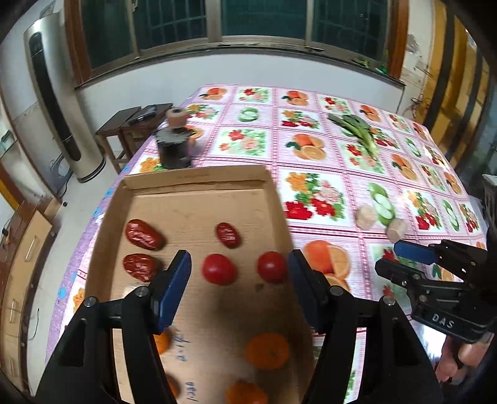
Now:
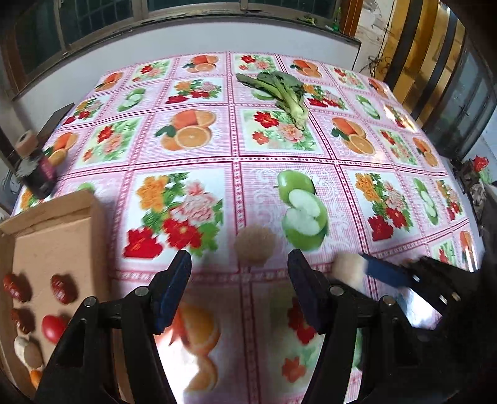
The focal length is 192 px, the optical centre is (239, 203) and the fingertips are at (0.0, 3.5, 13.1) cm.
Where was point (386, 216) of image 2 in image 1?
[425, 217]
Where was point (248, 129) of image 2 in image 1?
[345, 154]
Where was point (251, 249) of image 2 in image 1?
[364, 221]
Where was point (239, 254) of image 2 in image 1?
[356, 222]
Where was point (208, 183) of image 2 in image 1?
[332, 182]
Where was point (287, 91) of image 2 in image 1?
[365, 132]
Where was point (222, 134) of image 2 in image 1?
[331, 155]
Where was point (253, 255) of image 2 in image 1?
[364, 224]
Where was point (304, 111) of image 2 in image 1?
[377, 148]
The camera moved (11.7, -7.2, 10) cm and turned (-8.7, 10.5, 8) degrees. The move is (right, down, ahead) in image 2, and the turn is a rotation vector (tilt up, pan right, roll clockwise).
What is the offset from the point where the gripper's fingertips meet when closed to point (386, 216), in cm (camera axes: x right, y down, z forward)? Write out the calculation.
In image 1: (425, 217)
Lens distortion: too large to triangulate
Depth by eye ≈ 17.8 cm
Right of the camera ≈ 17.6 cm
Down from the camera ≈ 1.5 cm
From the fingertips = (right, down, depth) - fingertips = (17.6, 1.5, 17.8) - (0.0, 3.5, 13.1) = (17.6, -2.0, 4.7) cm
Between the fingers? no
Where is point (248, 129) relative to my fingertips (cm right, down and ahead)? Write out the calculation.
In image 1: (345, 154)
Lens distortion: too large to triangulate
Depth by eye ≈ 23.3 cm
Right of the camera ≈ 1.2 cm
Down from the camera ≈ -9.6 cm
From the fingertips = (right, down, depth) - fingertips = (1.2, -9.6, 23.3) - (0.0, 3.5, 13.1) = (1.2, -13.1, 10.2) cm
Between the fingers? no
